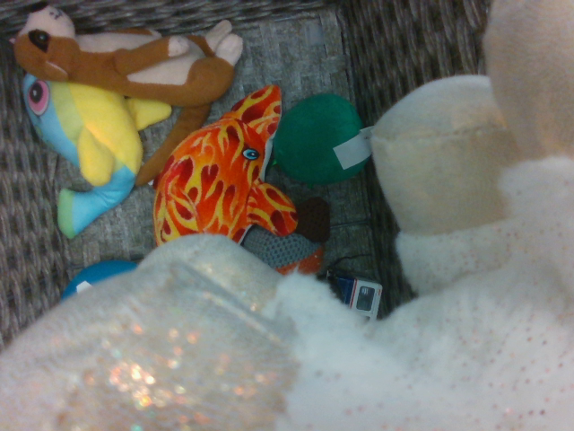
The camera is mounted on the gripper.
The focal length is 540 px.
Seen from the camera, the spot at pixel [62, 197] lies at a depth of 475 millimeters.
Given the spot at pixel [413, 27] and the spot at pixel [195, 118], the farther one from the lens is the spot at pixel [195, 118].
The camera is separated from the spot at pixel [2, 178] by 413 millimeters.
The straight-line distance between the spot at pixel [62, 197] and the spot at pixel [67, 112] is 87 millimeters.
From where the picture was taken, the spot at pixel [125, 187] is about 467 millimeters away.
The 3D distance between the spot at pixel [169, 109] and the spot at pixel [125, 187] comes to 77 millimeters.
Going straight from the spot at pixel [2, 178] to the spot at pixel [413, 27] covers 316 millimeters.
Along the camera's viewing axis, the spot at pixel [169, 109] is 473 millimeters out.
